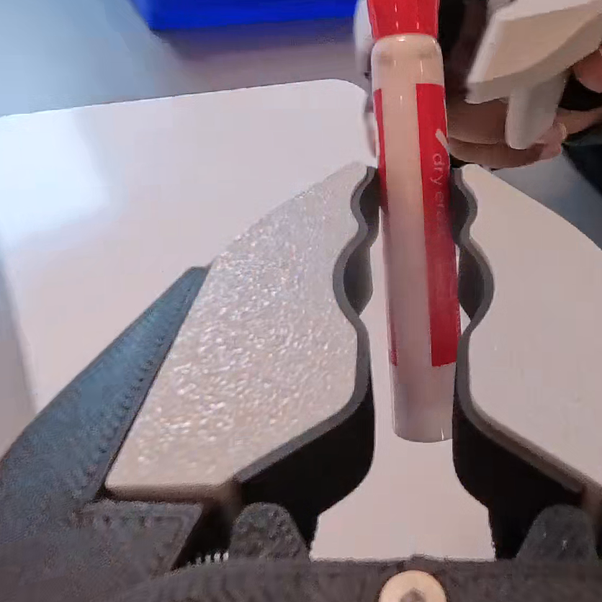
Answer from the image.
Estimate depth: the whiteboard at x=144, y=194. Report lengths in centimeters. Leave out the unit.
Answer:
31.6
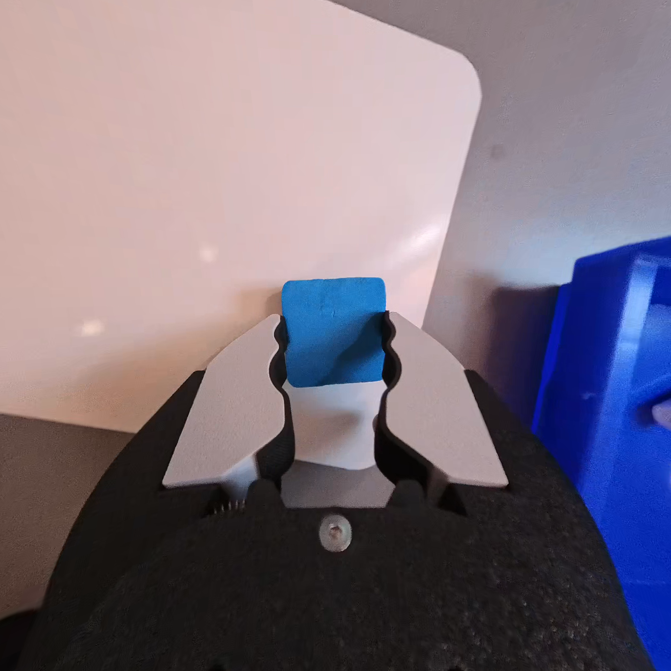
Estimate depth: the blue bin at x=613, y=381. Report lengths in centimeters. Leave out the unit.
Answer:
11.9
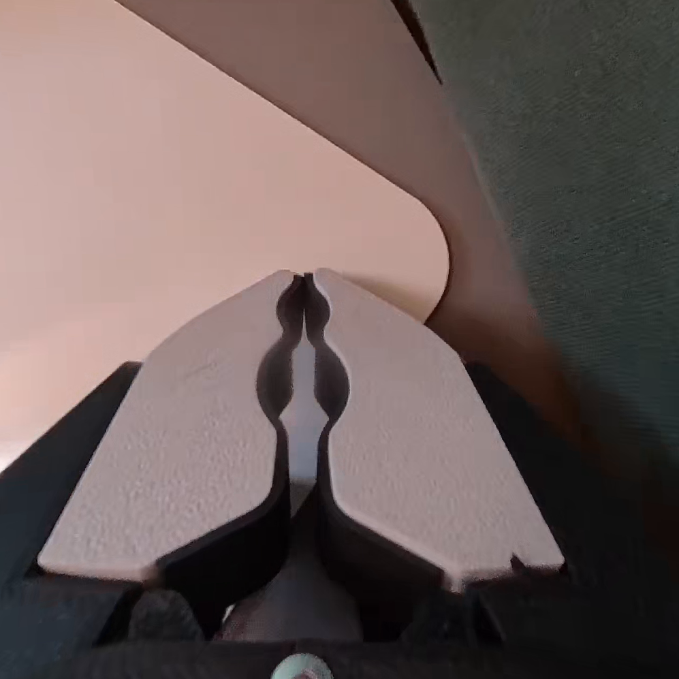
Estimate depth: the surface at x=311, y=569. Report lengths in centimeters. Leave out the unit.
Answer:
14.3
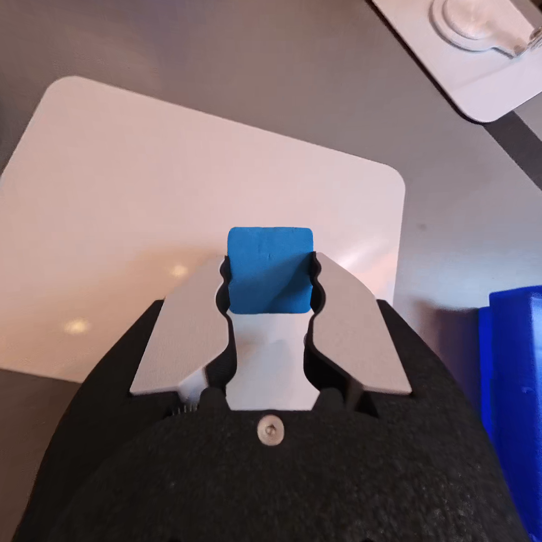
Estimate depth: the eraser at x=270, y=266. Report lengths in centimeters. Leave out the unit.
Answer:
13.0
